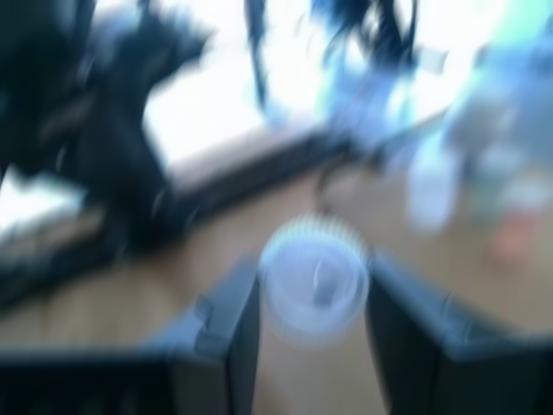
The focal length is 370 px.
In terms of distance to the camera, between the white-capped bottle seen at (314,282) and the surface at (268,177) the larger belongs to the surface at (268,177).
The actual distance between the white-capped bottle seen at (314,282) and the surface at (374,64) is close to three hundred thirty-five centimetres.
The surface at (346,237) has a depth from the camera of eleven centimetres.
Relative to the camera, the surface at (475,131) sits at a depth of thirty-two centimetres.
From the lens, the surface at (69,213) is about sixty-six centimetres away.
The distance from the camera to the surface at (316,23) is three hundred twenty-four centimetres.
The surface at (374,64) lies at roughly three hundred twelve centimetres from the camera.
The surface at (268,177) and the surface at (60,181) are forty centimetres apart.
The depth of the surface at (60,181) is twenty-seven centimetres.
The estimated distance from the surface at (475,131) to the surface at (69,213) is sixty-four centimetres.
